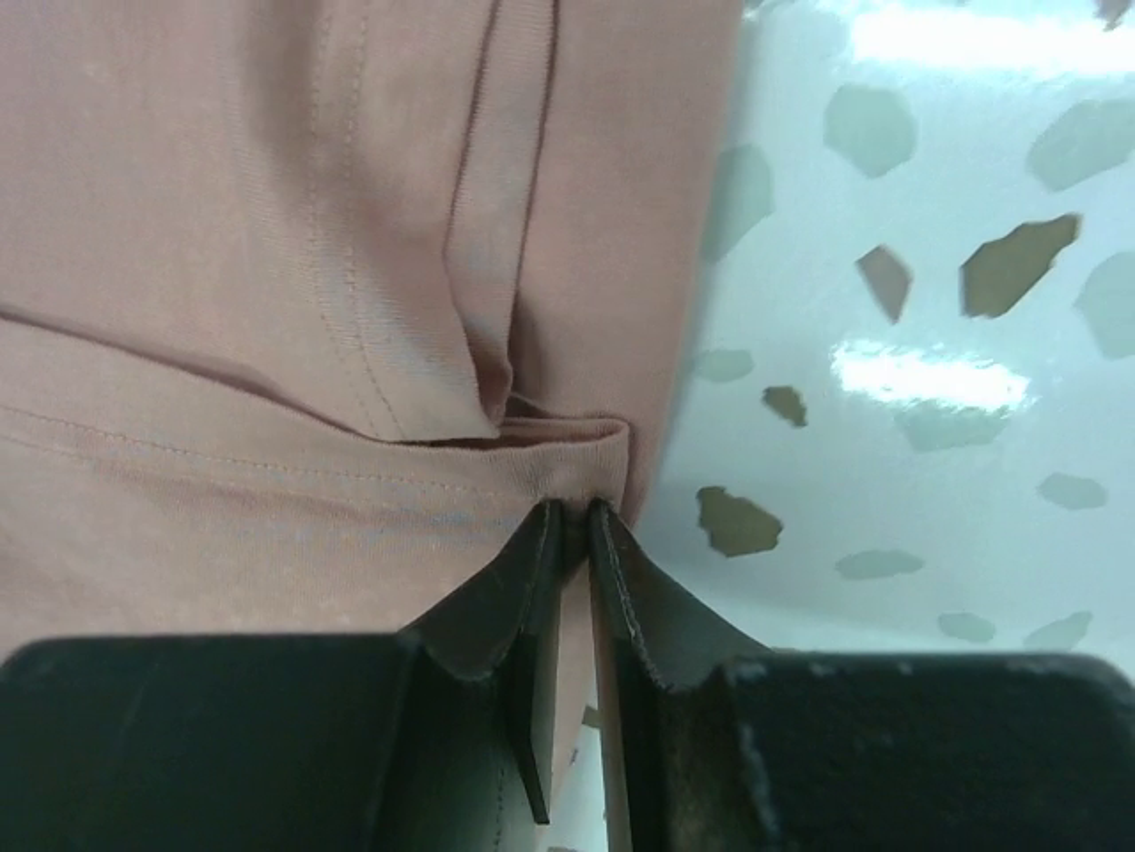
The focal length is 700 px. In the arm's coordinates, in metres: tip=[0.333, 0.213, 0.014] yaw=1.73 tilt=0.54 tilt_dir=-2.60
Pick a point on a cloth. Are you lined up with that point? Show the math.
Cloth: pixel (348, 267)
Where the gripper would land: (575, 520)
Gap right in the image ≈ -0.037 m
Gap up in the image ≈ 0.055 m
Image right, in the arm's axes = (cos(yaw), sin(yaw)) = (cos(1.73), sin(1.73)) = (-0.159, 0.987)
Image up, in the arm's axes = (-sin(yaw), cos(yaw)) = (-0.987, -0.159)
Move = gap right × image right + gap up × image up = -0.037 × (-0.159, 0.987) + 0.055 × (-0.987, -0.159) = (-0.048, -0.045) m
Goal = tip + move = (0.333, 0.213) + (-0.048, -0.045) = (0.285, 0.168) m
Distance to move = √((-0.048)² + (-0.045)²) = 0.066 m
Lined up (within 0.02 m)? 0.066 ≥ 0.02, so no
